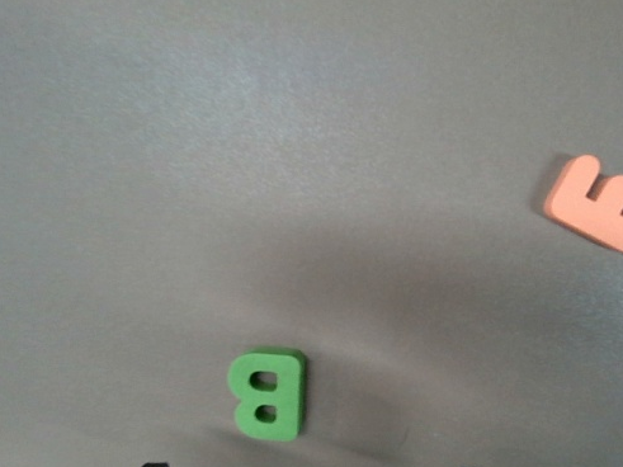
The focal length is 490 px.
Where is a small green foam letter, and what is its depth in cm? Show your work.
Location: (264, 376)
Edge pixels: (263, 438), (267, 348)
Apparent size = √((267 - 263)² + (438 - 348)²) = 90 px
Actual size ≈ 3.2 cm
Depth = focal length · actual size / apparent size = 490 · 3.2 / 90 = 17.4 cm
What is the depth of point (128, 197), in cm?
16.5
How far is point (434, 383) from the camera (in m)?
0.17
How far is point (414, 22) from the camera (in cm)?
14.9
